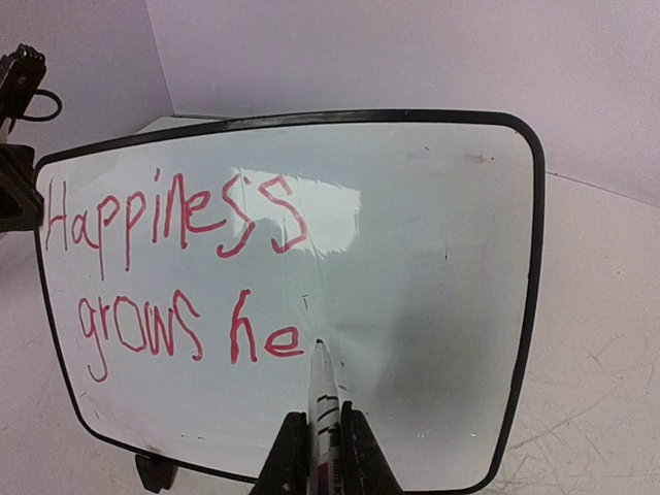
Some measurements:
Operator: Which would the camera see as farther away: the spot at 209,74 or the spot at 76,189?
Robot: I think the spot at 209,74.
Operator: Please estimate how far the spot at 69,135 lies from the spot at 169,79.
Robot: About 11.1 inches apart.
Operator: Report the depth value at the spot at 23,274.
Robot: About 15.2 inches.
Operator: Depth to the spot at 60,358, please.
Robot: Roughly 7.9 inches.
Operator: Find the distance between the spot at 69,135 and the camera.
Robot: It's 22.3 inches away.
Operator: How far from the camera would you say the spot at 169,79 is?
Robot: Depth: 28.8 inches.
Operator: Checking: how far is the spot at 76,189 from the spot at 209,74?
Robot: Around 24.1 inches.
